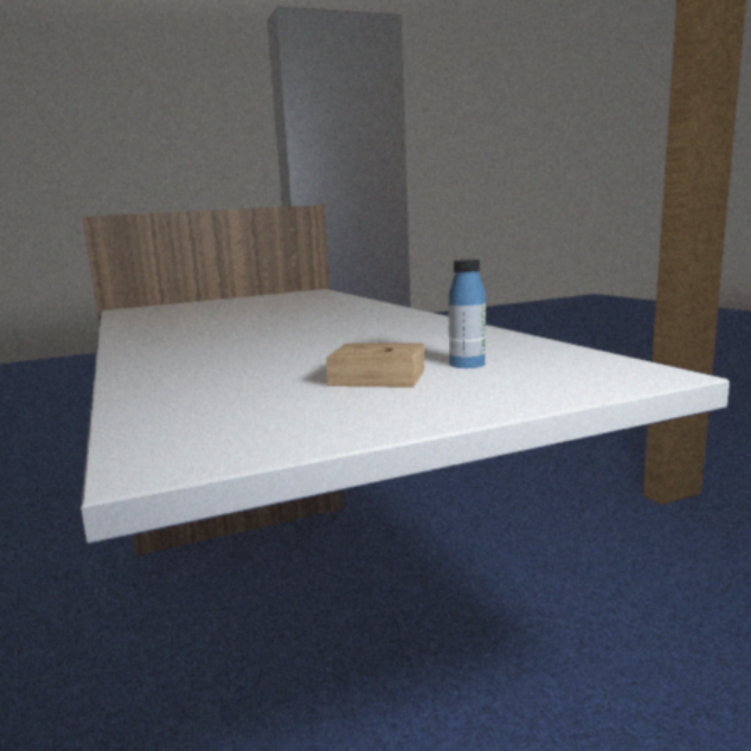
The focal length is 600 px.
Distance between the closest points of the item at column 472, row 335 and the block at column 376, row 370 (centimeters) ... 3.6
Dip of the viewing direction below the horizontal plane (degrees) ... 14
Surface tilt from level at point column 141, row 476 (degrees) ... 0
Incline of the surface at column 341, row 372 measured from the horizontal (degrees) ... 90
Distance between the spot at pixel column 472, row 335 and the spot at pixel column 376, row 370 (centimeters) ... 13.3
